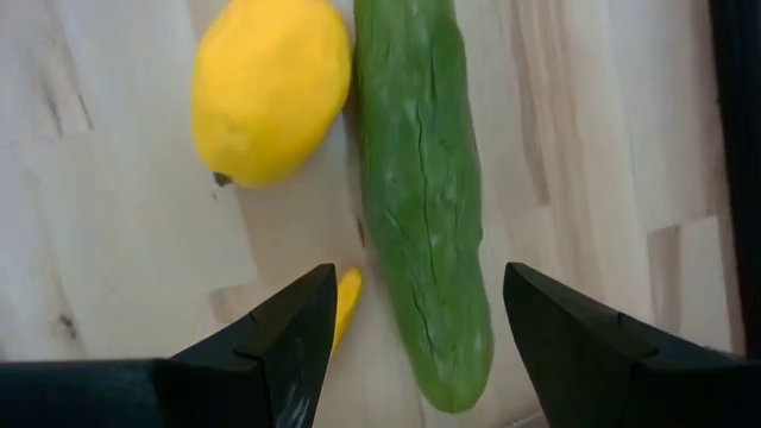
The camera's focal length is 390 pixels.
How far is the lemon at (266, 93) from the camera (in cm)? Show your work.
Actual span ≈ 4.7 cm
Endpoints: (193, 93), (347, 93)
Apparent span = 347 - 193 = 154 px
Depth = focal length · actual span / apparent span = 390 · 4.7 / 154 = 11.9 cm
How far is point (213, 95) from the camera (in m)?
0.11
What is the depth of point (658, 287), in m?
0.19
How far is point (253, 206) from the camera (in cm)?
15.8
